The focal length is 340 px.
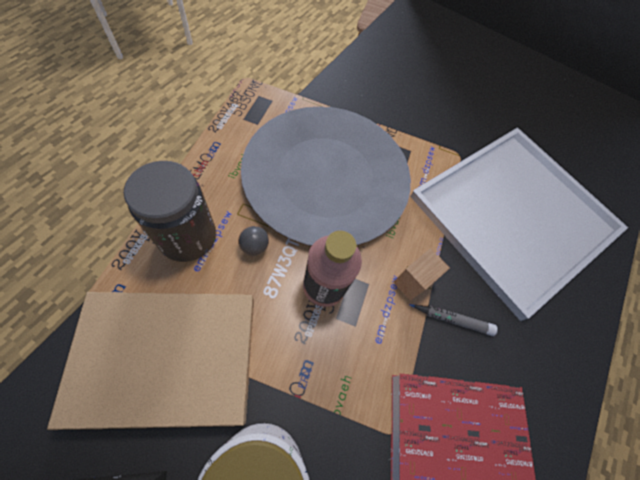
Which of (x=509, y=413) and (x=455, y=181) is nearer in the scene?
(x=509, y=413)

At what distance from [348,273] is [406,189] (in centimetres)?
21.7

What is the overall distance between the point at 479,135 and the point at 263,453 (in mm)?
586

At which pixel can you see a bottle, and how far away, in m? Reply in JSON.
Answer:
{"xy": [331, 268], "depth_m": 0.340}

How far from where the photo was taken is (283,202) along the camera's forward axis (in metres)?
0.484

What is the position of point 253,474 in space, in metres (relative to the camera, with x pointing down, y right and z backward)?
(0.166, -0.047, -0.237)

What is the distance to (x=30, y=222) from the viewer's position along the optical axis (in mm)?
1376

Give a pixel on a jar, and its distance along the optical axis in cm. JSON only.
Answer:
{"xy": [171, 210], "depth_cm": 33.5}

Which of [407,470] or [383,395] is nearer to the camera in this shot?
[407,470]

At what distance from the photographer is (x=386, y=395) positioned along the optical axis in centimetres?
39.6

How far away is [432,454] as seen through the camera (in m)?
0.349

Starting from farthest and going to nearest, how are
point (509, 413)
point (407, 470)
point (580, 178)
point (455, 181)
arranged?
point (580, 178) > point (455, 181) > point (509, 413) > point (407, 470)

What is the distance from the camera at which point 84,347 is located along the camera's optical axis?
35.6cm

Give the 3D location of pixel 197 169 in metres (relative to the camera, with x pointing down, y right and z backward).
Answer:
(-0.105, -0.183, -0.500)

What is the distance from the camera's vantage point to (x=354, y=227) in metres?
0.474

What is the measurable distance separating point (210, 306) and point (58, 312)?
1.215m

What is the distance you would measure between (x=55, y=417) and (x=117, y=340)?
0.273 ft

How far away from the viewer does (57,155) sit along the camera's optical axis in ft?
4.992

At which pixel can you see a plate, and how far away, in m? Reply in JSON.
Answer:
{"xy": [325, 175], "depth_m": 0.516}

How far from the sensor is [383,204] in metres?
0.496

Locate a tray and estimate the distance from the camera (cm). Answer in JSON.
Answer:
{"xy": [518, 220], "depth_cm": 52.1}
